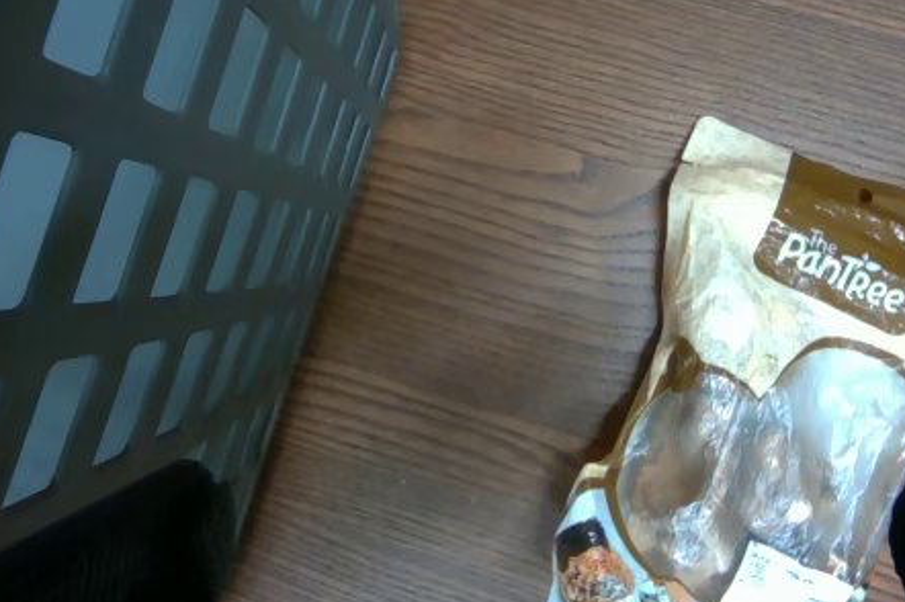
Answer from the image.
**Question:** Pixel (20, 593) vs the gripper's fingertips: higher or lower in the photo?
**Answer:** lower

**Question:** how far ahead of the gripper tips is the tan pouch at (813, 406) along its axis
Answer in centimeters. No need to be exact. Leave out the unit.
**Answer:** 15

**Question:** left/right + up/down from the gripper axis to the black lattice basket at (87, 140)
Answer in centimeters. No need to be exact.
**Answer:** left: 8, up: 4

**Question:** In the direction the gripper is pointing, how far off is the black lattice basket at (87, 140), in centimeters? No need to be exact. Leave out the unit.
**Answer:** 4

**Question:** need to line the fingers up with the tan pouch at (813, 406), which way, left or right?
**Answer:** right

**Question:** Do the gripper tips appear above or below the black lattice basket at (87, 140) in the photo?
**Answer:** below

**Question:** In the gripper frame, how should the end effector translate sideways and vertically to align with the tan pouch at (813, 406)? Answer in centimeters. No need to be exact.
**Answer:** right: 11, down: 10

